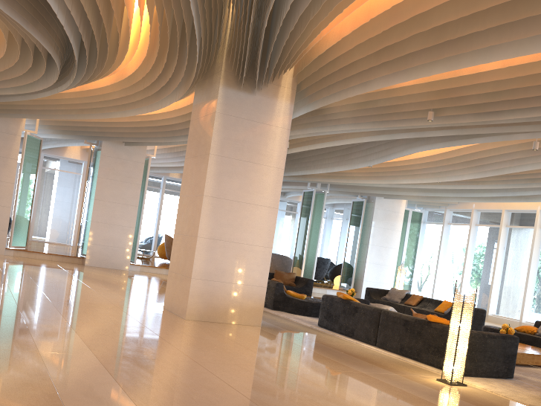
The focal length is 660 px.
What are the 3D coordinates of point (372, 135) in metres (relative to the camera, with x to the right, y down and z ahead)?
(1.90, -1.24, 12.35)

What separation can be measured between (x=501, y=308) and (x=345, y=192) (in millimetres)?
6597

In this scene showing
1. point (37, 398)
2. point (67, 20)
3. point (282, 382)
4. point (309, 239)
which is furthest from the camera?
point (309, 239)

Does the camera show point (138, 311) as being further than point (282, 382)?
Yes

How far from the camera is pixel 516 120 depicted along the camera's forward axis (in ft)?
30.6

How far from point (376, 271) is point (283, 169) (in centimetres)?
1285

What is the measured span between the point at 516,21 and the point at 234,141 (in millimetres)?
4696

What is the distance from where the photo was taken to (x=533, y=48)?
21.5 feet

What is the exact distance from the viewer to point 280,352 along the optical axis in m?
7.97

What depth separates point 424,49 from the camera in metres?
7.68

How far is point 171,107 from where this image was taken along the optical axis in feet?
48.7

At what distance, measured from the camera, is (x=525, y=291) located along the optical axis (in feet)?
62.0

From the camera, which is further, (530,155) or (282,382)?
(530,155)

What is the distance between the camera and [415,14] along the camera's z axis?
696 cm

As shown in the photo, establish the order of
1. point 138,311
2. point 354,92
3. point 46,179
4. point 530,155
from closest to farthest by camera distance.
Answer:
point 354,92 → point 138,311 → point 530,155 → point 46,179

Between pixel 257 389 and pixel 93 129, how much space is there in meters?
13.8

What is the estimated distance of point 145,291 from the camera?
13.3m

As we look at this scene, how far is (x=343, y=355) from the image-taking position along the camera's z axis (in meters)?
8.42

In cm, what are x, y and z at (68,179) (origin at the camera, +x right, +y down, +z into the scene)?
(-778, -88, 2578)

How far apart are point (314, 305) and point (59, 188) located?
1578cm

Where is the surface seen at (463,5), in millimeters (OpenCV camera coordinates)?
(1883, -1916, 6590)

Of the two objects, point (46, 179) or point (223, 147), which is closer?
point (223, 147)

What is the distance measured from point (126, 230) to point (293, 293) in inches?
288
